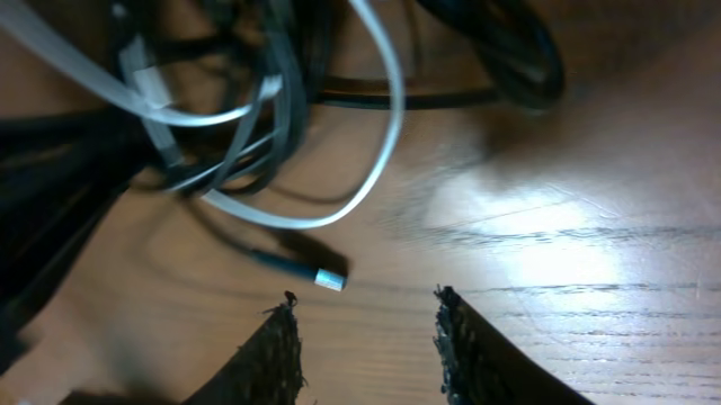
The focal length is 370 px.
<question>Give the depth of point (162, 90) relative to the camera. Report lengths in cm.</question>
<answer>I'd say 15.9 cm.</answer>
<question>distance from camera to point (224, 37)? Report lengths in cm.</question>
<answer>Maybe 13.7 cm.</answer>
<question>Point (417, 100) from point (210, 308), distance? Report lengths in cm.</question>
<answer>I'd say 18.6 cm.</answer>
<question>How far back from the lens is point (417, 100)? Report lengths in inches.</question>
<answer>The camera is 4.6 in from point (417, 100).</answer>
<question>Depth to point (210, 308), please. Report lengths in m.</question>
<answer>Depth: 0.227 m.</answer>
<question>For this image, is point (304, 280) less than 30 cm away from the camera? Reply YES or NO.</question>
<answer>YES</answer>
